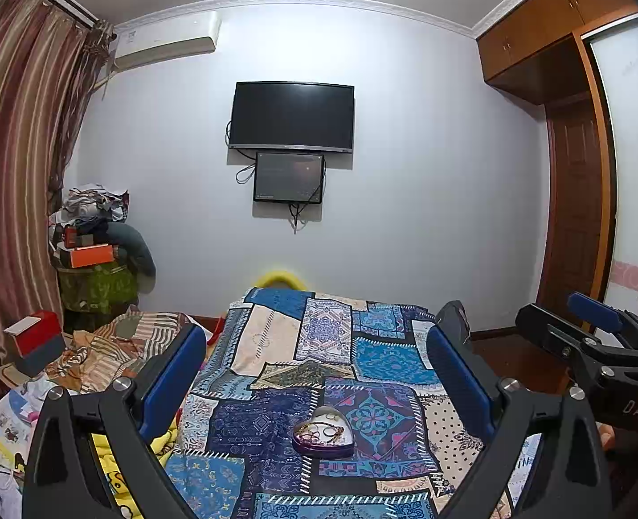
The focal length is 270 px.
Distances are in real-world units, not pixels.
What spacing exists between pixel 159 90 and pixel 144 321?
5.019 feet

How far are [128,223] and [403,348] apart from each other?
1824 mm

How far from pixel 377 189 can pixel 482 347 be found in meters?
1.46

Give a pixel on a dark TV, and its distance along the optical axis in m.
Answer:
(292, 116), 1.438 m

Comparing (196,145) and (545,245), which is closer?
(196,145)

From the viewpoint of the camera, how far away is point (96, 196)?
4.037ft

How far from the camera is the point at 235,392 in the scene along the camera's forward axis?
51.5 cm

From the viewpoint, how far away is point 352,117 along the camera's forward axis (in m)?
1.46

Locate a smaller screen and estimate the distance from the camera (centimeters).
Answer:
[289, 177], 150.2 centimeters

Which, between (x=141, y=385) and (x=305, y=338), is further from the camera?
(x=305, y=338)

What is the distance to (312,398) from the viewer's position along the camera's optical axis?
0.49m

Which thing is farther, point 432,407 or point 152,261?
point 152,261

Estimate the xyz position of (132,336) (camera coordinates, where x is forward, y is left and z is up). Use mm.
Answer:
(916, 777, -329)

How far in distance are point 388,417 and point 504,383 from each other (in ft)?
1.46

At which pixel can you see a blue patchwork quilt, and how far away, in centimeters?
(329,355), 78.2 centimeters

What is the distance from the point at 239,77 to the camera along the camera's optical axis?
1426 mm

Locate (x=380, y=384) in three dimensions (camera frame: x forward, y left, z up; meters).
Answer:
(0.568, -0.140, -0.284)

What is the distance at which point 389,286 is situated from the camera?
175.2 centimetres

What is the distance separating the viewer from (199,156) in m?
1.51

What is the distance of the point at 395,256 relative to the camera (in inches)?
67.35
